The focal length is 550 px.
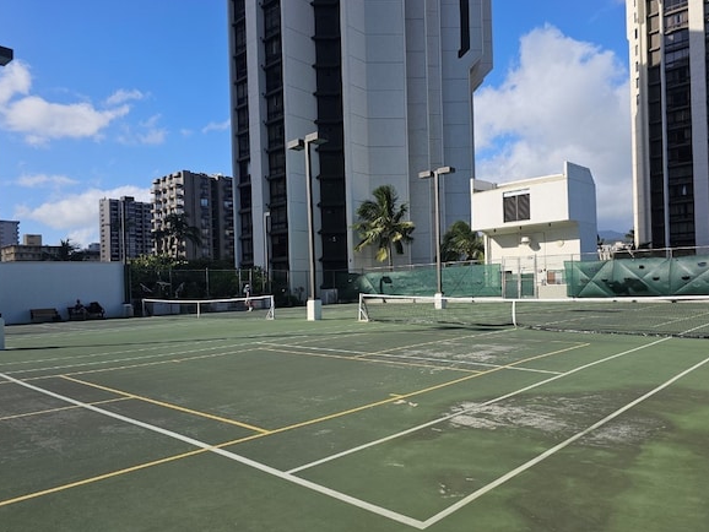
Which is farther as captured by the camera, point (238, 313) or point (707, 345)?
point (238, 313)

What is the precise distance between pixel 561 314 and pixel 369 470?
22191mm

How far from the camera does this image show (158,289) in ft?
134

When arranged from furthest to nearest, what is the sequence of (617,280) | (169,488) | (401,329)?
(617,280), (401,329), (169,488)

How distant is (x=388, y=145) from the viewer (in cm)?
6276

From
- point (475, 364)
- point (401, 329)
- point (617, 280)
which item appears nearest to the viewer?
point (475, 364)

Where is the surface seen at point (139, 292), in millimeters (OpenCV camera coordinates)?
(-15668, 1923, 40240)

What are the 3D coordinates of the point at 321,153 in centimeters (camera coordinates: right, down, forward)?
(-358, -1242, 6094)

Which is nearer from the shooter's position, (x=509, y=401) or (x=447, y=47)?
(x=509, y=401)

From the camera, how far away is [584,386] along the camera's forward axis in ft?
30.5

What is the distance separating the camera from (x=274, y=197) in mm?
61386

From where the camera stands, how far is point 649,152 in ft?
260

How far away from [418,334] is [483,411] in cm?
1100

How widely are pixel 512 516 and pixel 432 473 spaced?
44.2 inches

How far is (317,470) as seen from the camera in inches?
218

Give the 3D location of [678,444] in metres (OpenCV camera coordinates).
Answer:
(3.62, 1.99, 6.03)

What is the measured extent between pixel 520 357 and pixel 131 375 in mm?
8777

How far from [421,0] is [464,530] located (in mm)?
73809

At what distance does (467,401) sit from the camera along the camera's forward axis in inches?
331

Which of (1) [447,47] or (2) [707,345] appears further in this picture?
(1) [447,47]

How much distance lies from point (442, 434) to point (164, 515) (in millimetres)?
3396

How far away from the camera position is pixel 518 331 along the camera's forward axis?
1861cm

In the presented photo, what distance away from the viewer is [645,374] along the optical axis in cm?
1027
